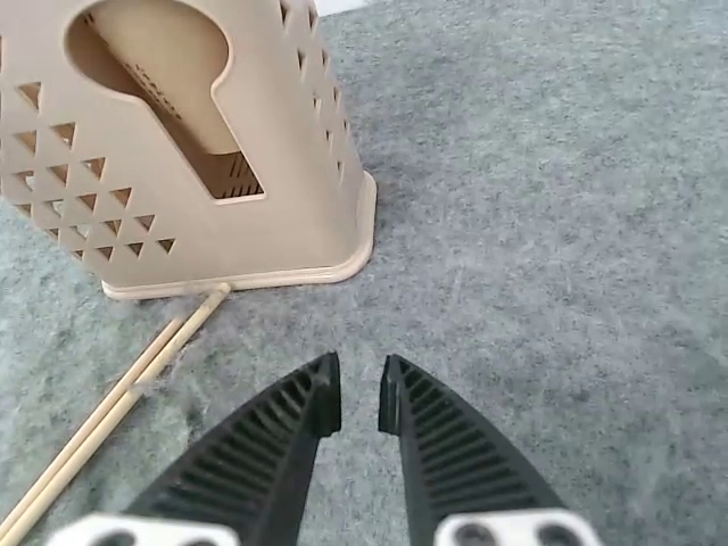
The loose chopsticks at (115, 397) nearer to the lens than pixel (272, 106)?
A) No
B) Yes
A
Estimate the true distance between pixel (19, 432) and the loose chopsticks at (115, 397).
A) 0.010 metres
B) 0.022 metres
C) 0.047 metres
C
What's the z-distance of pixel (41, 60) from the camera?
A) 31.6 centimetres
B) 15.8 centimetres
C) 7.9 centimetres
B
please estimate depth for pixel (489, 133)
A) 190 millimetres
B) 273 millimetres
B
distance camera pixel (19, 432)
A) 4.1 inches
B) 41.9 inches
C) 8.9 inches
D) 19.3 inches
C
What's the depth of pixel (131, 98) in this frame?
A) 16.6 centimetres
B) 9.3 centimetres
A
